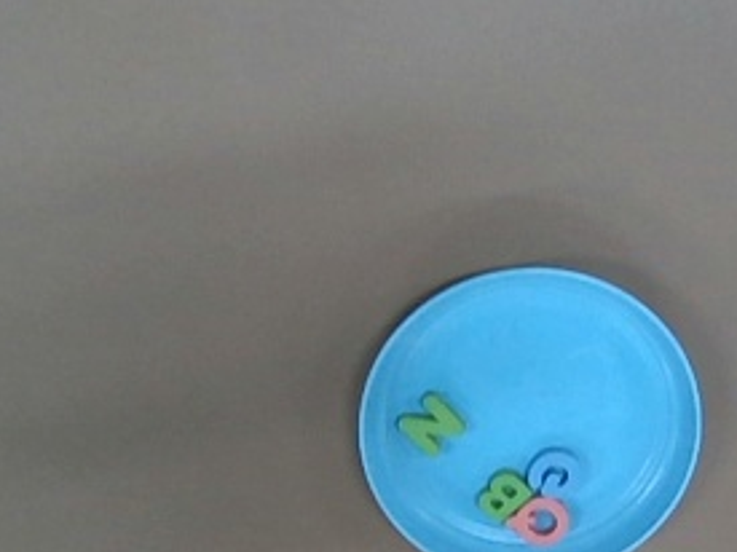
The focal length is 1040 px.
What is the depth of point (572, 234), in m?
0.587
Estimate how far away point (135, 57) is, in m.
0.545
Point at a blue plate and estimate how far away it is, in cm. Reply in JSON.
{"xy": [531, 405], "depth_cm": 61.9}
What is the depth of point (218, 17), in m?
0.540
